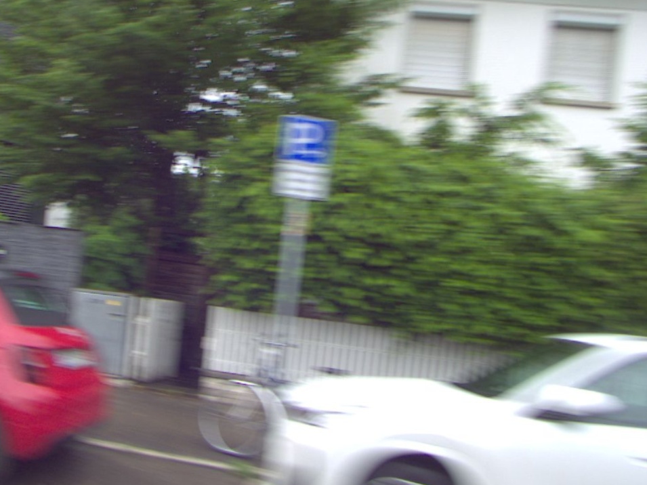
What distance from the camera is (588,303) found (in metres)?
8.01

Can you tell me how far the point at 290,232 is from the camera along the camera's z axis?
8.08 meters

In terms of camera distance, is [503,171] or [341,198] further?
[503,171]

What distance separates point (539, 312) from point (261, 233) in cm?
332

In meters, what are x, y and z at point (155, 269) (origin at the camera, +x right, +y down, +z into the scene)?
(-2.78, 0.43, 10.80)

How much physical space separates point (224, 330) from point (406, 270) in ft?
7.80

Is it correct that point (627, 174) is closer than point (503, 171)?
No

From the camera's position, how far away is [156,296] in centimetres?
1080

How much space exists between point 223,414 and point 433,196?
3554 millimetres

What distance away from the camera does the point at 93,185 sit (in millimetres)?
10273

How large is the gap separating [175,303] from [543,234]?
5717 mm

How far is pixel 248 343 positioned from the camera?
8.59 m

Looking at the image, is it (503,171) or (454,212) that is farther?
(503,171)

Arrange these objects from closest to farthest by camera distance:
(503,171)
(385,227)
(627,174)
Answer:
(385,227), (503,171), (627,174)

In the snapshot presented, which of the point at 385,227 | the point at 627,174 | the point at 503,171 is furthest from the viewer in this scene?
the point at 627,174

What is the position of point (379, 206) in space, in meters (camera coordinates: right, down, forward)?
(0.62, -0.39, 8.08)

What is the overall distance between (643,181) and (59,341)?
25.4 ft

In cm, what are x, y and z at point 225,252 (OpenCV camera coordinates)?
(-123, 12, 832)

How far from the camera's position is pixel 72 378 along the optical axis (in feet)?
15.6

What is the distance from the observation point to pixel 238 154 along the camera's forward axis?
329 inches

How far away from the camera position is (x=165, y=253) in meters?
10.8

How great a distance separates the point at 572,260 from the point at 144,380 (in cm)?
538

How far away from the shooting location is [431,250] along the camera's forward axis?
815cm
